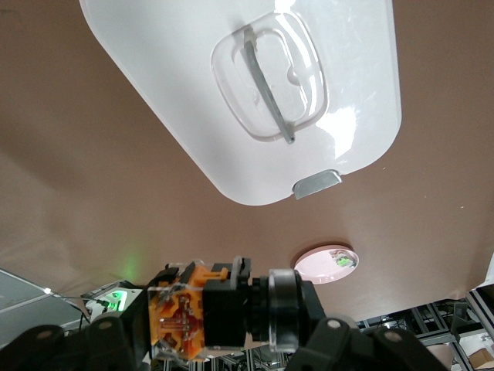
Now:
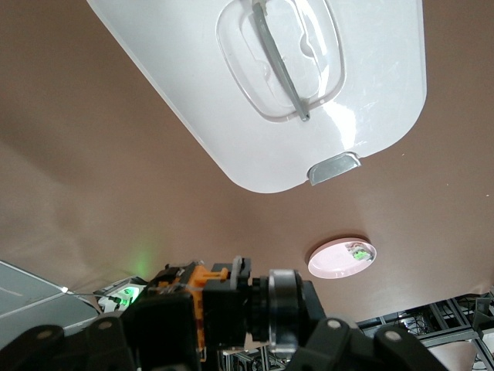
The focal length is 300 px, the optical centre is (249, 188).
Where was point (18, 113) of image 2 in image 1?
[14, 121]
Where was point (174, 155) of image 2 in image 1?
[166, 165]
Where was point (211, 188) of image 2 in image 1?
[201, 196]
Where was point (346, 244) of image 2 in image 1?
[330, 251]
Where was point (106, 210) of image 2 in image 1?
[97, 216]
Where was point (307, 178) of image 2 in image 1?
[292, 193]
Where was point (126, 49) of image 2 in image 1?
[126, 74]
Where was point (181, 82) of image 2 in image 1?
[176, 104]
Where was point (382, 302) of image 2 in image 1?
[364, 307]
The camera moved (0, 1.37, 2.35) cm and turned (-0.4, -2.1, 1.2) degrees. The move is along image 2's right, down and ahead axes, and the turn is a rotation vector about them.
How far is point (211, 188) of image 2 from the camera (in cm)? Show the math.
Match in image 1: (201, 196)
Lens distortion: small
Without the rotation = (201, 196) rotated by (0.4, 2.1, -1.2) degrees = (212, 195)
Disparity in y = 195 − 188 = 7 px, too small to triangulate
Depth ≈ 58.6 cm
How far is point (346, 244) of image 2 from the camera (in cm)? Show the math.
Match in image 1: (330, 251)
Lens distortion: small
Without the rotation = (330, 251) rotated by (0.4, 2.1, -1.2) degrees = (343, 248)
Disparity in y = 248 − 244 = 4 px, too small to triangulate
Depth ≈ 75.1 cm
